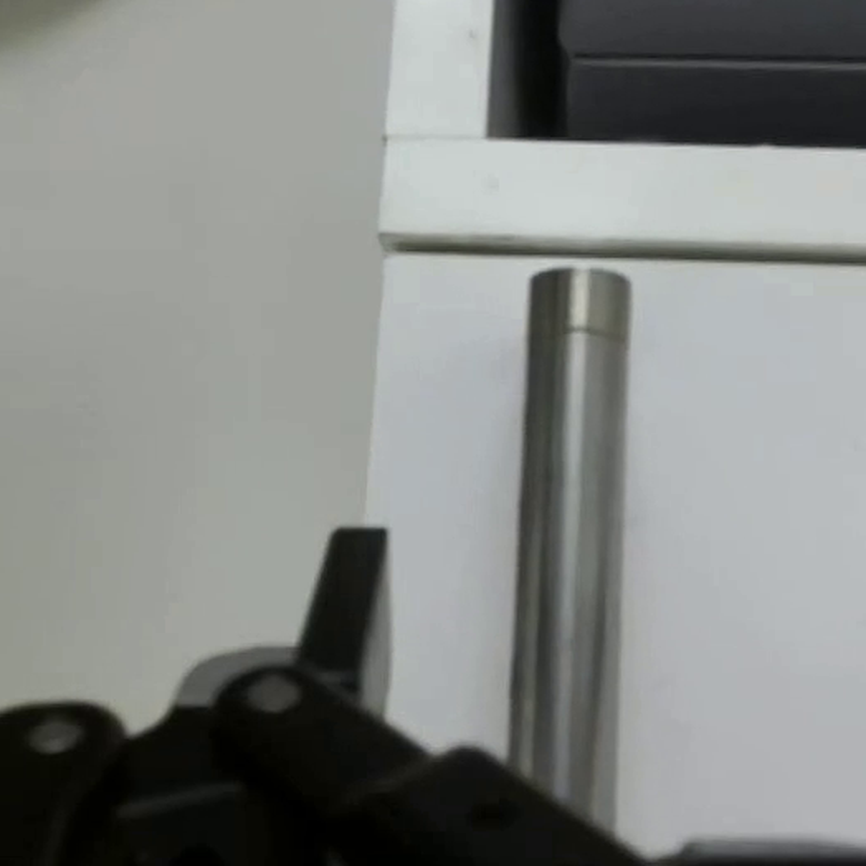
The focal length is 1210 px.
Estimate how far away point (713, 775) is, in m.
0.194
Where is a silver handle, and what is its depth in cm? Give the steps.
Position in the image: (564, 696)
Edge pixels: (519, 544), (620, 548)
Span in the image = √((620 − 519)² + (548 − 544)²) = 101 px
Actual span ≈ 1.5 cm
Depth = focal length × actual span / span in the image = 1210 × 1.5 / 101 = 18.0 cm
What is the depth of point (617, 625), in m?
0.177
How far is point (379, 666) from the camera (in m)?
0.146
